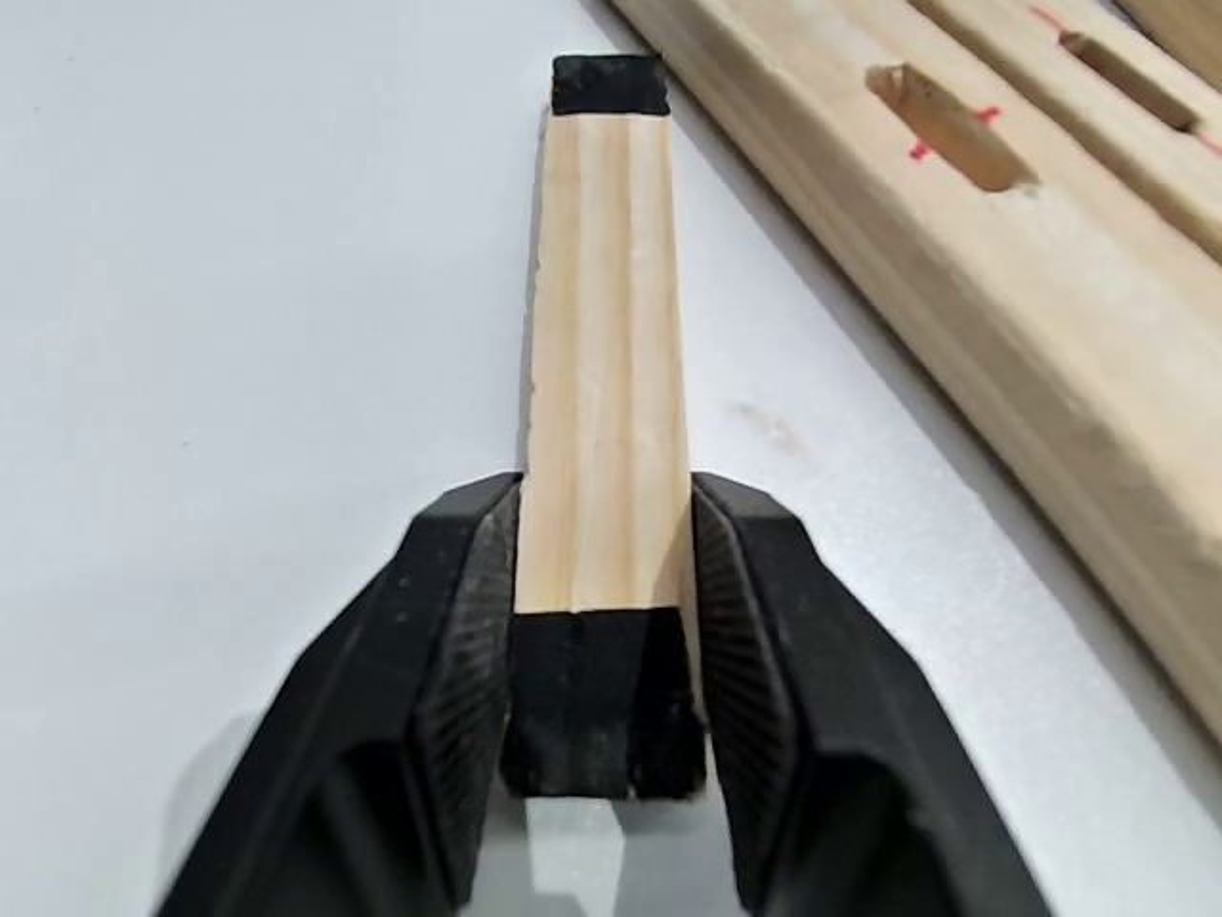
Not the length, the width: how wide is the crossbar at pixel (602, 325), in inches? 1.1 in.
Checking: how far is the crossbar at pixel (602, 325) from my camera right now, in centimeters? 11.1 cm.
